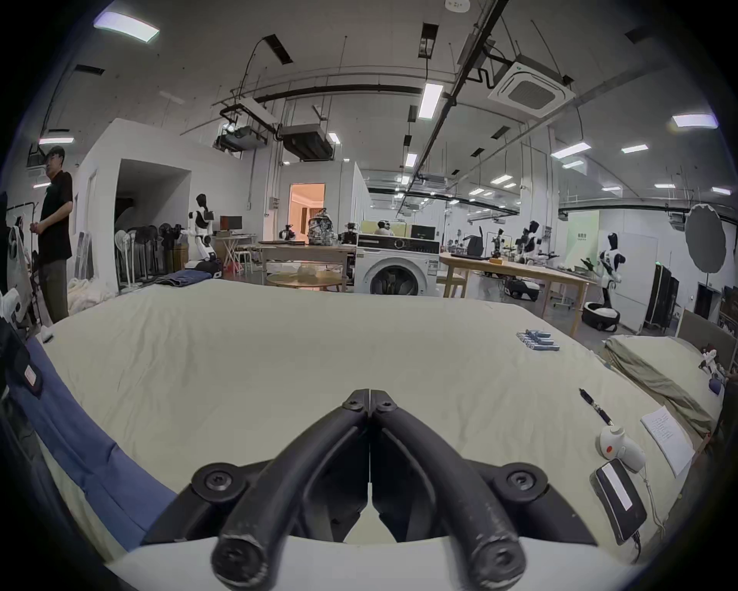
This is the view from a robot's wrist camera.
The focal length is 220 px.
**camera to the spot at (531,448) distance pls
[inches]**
Measured from the camera, the spot at (531,448) is 8.8 in away.

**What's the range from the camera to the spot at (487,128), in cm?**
Seen from the camera, the spot at (487,128) lies at a depth of 536.9 cm.

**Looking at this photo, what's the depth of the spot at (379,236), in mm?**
Looking through the camera, the spot at (379,236) is about 1473 mm away.

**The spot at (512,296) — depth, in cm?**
The spot at (512,296) sits 370.6 cm from the camera.

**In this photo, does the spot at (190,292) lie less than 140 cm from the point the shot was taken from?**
yes

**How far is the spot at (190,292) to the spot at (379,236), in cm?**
Taking depth into account, the spot at (190,292) and the spot at (379,236) are 119.3 cm apart.

